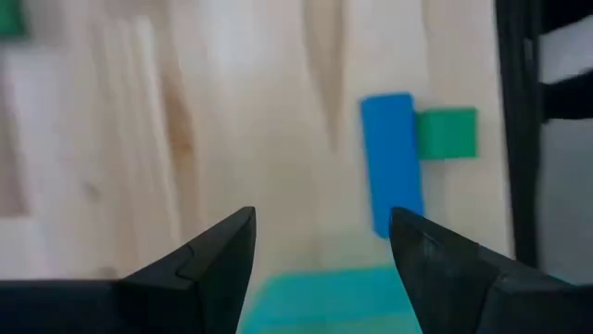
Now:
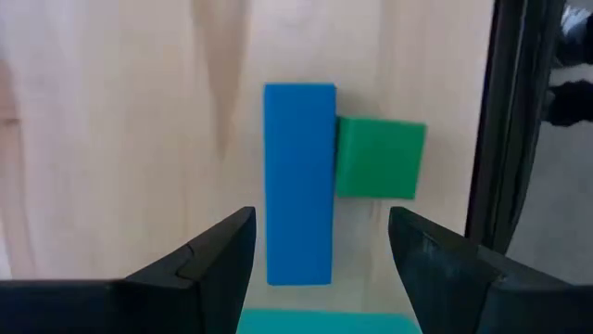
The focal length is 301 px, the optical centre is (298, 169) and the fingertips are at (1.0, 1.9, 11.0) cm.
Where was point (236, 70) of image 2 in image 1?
[339, 93]
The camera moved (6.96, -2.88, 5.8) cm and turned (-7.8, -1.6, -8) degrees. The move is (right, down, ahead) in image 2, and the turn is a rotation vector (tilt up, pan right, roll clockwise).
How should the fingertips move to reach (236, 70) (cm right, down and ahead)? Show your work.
Match in image 1: (339, 93)
Lens distortion: small
With the camera's turn undone = (339, 93) rotated by (7.8, 1.6, 8) degrees = (363, 55)
Disparity in x = 363 - 236 = 127 px
Pixels from centre = 363 - 298 = 65 px
Depth = (focal length × move right - pixels from centre × move ahead) / disparity = (301 × 6.96 - 65 × 5.8) / 127 = (2094.96 - 377) / 127 = 1717.96 / 127 = 13.5 cm
Right of the camera = (x - centre x) × depth / focal length = (236 - 298) × 13.5 / 301 = -2.8 cm
Down from the camera = (y - centre y) × depth / focal length = (70 - 169) × 13.5 / 301 = -4.4 cm
Offset = (right, down, depth) - fingertips = (-2.8, -4.4, 13.5) - (1.0, 1.9, 11.0) = (-3.8, -6.3, 2.5) cm
If I closed now, would that point be between the fingertips? no
